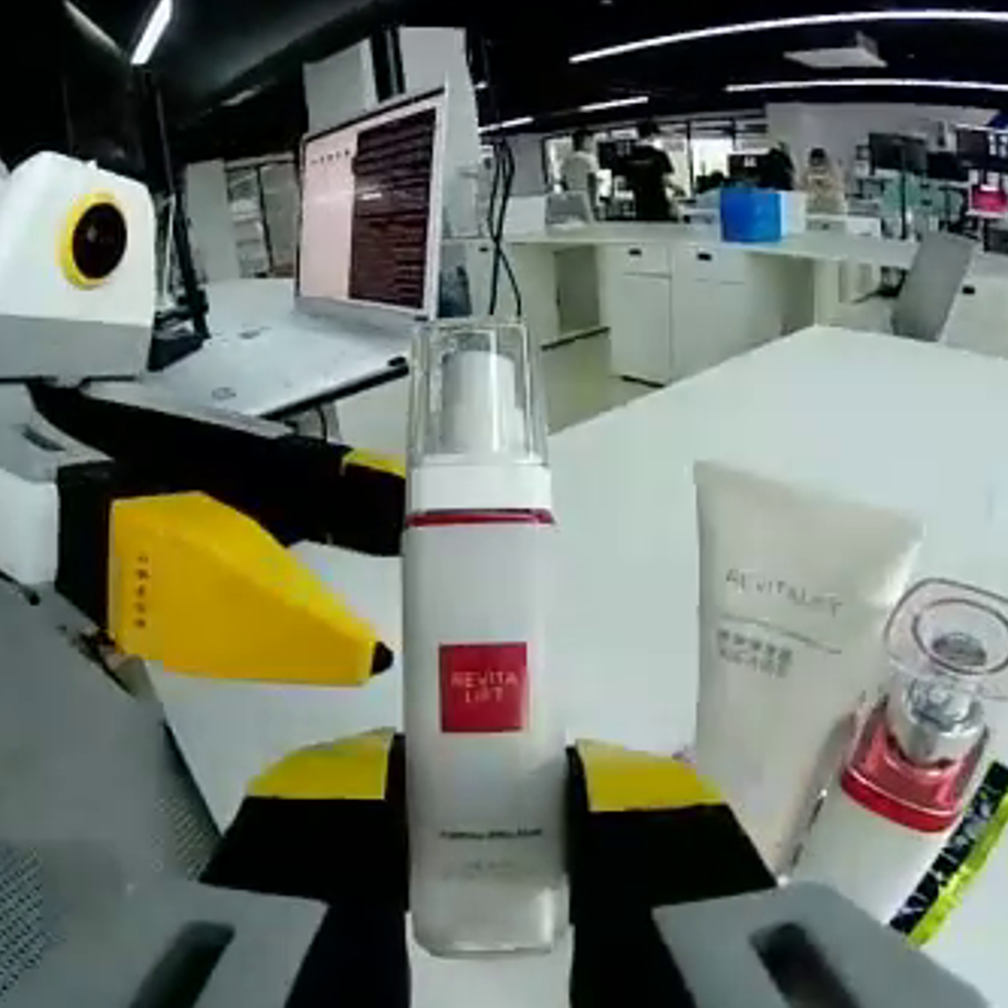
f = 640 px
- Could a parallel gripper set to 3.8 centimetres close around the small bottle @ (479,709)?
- Yes.
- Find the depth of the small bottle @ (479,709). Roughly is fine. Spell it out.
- Ten centimetres.
